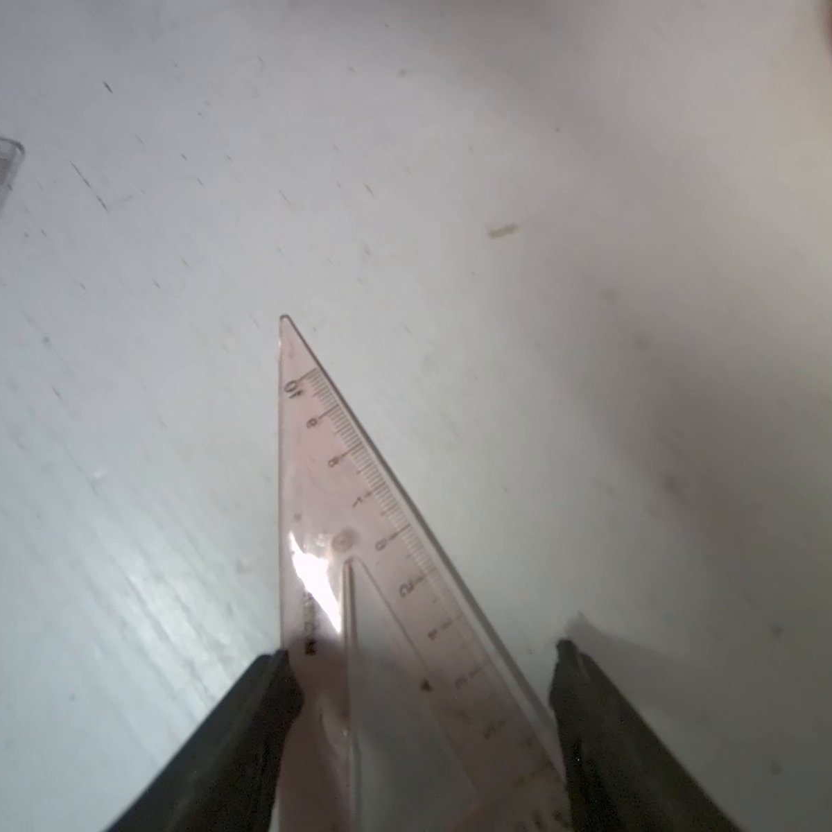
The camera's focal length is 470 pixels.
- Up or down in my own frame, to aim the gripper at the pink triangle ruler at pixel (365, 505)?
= up
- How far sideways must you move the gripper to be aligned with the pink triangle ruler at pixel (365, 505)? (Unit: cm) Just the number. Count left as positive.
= 1.2
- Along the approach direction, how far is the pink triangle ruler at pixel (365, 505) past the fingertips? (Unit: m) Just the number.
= 0.020
